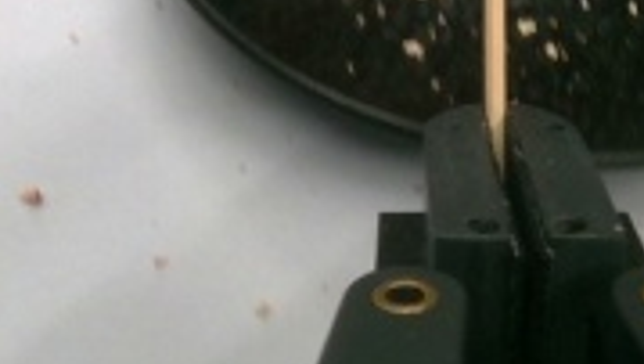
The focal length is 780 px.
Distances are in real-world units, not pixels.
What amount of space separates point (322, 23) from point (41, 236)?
0.077 meters

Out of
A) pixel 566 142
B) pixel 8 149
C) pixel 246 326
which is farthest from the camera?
pixel 8 149

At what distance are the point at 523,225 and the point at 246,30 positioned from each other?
11.0 cm

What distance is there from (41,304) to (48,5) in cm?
8.6

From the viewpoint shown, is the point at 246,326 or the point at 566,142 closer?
the point at 566,142

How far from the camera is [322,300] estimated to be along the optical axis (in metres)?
0.162

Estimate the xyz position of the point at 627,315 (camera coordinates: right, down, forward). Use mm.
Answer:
(25, 11, 61)

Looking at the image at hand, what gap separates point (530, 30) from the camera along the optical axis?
0.195m

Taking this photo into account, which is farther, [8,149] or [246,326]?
[8,149]

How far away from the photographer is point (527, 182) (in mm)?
79

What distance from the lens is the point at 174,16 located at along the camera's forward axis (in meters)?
0.208

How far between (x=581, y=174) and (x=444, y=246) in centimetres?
1.7

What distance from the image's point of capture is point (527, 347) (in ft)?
0.250

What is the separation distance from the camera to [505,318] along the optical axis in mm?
75

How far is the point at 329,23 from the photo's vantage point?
0.186m

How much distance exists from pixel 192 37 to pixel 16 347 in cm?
8.6

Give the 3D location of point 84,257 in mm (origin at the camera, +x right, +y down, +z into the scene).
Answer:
(-48, 15, 167)

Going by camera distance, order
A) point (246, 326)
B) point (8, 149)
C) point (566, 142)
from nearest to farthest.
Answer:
point (566, 142)
point (246, 326)
point (8, 149)

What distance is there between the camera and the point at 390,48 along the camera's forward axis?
184 millimetres

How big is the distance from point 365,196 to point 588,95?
0.057 m

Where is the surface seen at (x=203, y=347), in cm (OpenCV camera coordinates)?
(-2.2, 3.2, 15.6)

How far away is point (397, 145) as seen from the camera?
0.608ft
